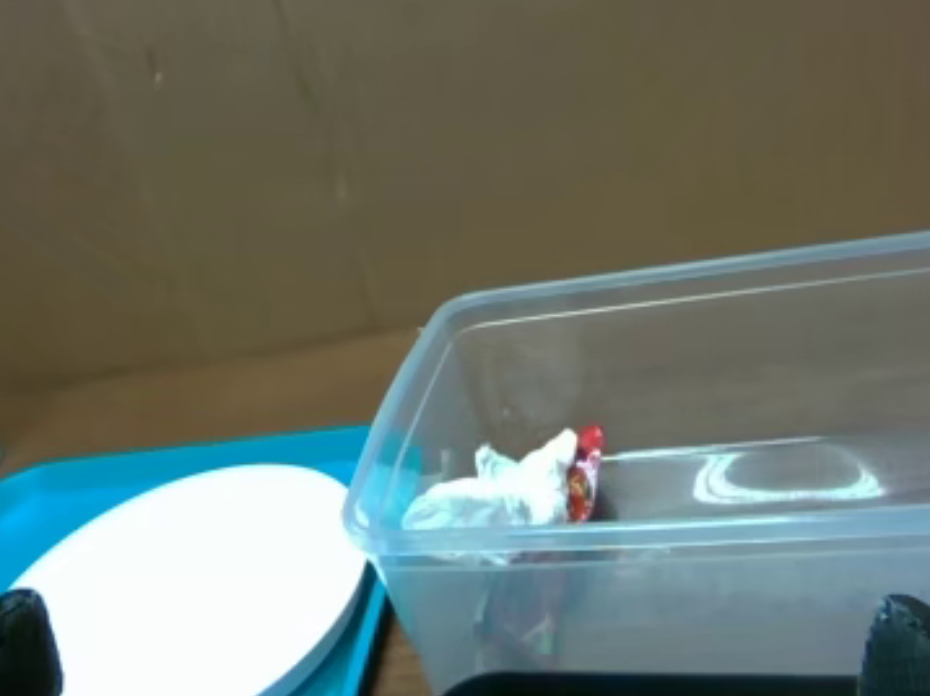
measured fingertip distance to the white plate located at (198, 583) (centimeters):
35.6
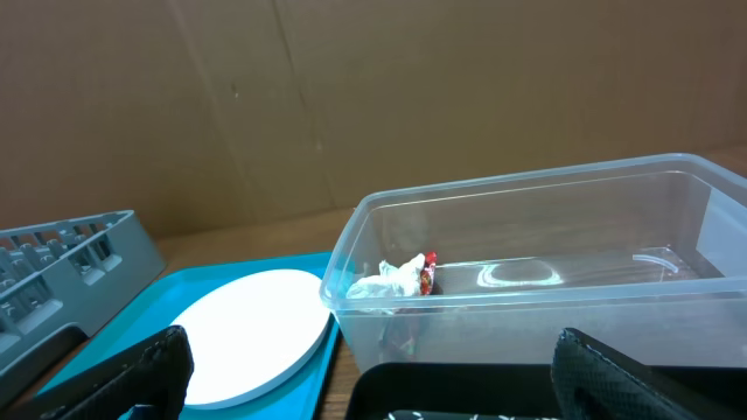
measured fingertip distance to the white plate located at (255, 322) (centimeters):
35.6
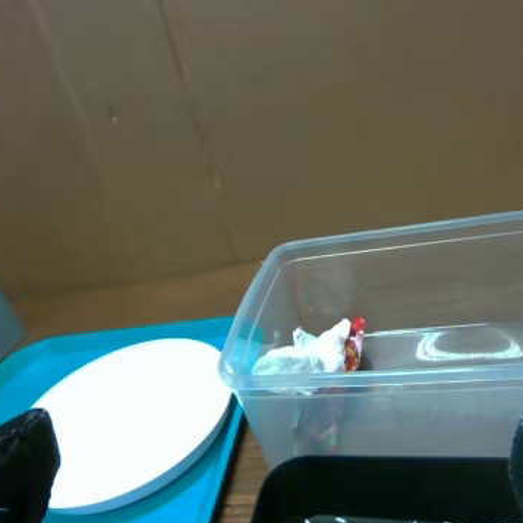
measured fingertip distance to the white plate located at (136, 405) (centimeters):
35.7
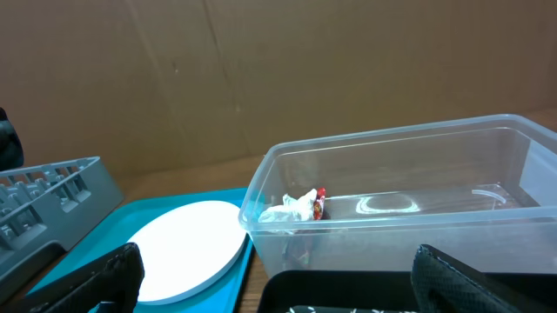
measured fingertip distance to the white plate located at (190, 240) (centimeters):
35.6
